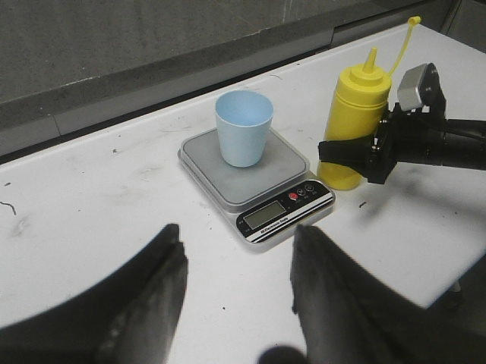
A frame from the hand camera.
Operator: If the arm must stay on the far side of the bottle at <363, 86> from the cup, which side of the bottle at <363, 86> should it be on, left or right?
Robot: Right.
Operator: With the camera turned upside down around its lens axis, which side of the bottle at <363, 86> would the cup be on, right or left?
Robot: Right.
